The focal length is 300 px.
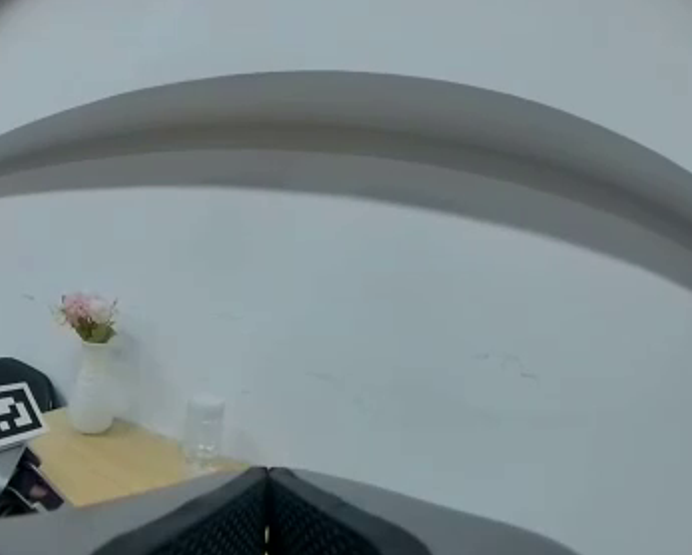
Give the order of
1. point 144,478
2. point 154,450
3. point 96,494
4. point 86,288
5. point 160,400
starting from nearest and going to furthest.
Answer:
1. point 96,494
2. point 144,478
3. point 154,450
4. point 160,400
5. point 86,288

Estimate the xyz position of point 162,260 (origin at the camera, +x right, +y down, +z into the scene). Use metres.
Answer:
(-0.406, -0.050, 0.596)

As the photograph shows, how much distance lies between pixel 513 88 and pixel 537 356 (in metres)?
0.467

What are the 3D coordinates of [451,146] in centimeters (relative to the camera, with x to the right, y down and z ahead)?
(22.5, -27.3, 62.6)

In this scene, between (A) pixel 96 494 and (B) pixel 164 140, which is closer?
(A) pixel 96 494

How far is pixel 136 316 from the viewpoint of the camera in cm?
57.4

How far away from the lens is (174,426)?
52.6cm

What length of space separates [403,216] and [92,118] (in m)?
0.786

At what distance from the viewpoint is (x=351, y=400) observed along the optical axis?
0.534 m

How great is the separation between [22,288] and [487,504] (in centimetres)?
135.9

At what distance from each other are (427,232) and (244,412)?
504mm

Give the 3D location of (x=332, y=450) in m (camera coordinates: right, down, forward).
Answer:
(-0.016, 0.326, 0.515)

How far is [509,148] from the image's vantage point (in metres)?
0.601

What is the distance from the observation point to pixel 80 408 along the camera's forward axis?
41.2 centimetres

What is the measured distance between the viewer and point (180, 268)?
1.939 feet

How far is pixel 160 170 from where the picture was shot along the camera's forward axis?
640 mm

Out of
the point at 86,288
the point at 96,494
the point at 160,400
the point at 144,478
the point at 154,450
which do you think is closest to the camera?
the point at 96,494

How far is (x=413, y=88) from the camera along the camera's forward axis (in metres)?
0.495

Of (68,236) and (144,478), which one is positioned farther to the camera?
(68,236)

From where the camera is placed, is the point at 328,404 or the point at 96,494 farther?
the point at 328,404

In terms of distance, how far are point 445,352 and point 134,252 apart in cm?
71.3

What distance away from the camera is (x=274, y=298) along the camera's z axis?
22.61 inches

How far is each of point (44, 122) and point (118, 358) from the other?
0.693 m
